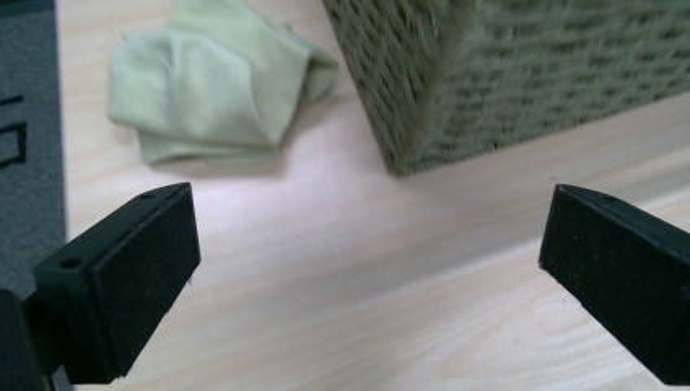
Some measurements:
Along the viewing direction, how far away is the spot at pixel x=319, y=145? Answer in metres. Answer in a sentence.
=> The z-distance from the camera to the spot at pixel x=319, y=145 is 0.199 metres.
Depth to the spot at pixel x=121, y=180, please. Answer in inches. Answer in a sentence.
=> The z-distance from the camera to the spot at pixel x=121, y=180 is 7.4 inches.
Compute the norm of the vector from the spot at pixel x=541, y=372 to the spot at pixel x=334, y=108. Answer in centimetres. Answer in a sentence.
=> The spot at pixel x=334, y=108 lies at a distance from the spot at pixel x=541, y=372 of about 17.0 centimetres.
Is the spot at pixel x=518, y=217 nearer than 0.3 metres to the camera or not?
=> yes
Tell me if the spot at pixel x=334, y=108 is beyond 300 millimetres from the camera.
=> no
